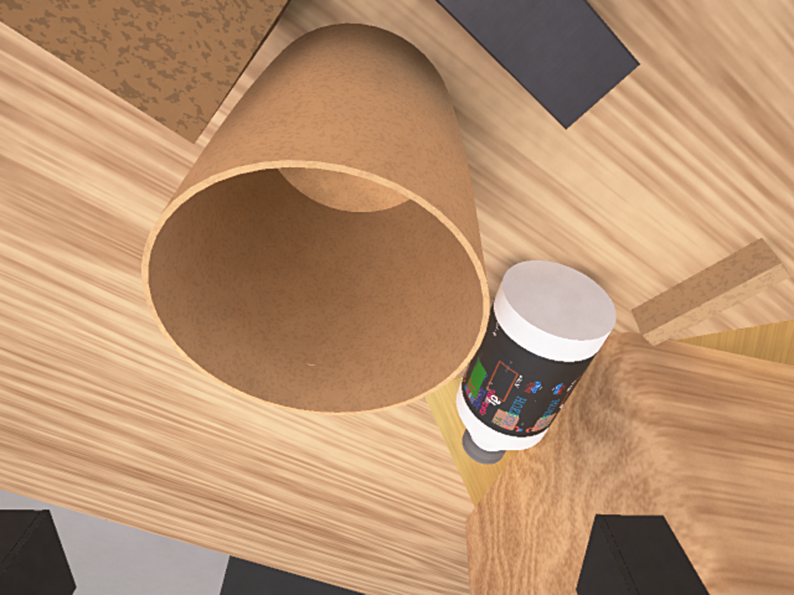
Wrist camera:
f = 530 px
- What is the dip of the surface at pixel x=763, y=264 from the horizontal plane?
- 89°.
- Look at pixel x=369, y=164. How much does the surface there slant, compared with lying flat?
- 90°.
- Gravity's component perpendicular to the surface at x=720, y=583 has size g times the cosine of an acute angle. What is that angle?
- 90°.
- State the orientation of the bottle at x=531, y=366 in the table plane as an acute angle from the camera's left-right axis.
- 80°.
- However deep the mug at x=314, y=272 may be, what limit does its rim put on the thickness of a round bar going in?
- 95 millimeters.
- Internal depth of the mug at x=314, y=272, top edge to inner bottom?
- 120 millimeters.
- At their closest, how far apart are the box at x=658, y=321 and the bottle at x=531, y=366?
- 32 millimeters.
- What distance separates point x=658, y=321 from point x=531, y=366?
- 87 millimeters.
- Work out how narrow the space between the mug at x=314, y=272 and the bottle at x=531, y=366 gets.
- 54 millimeters.
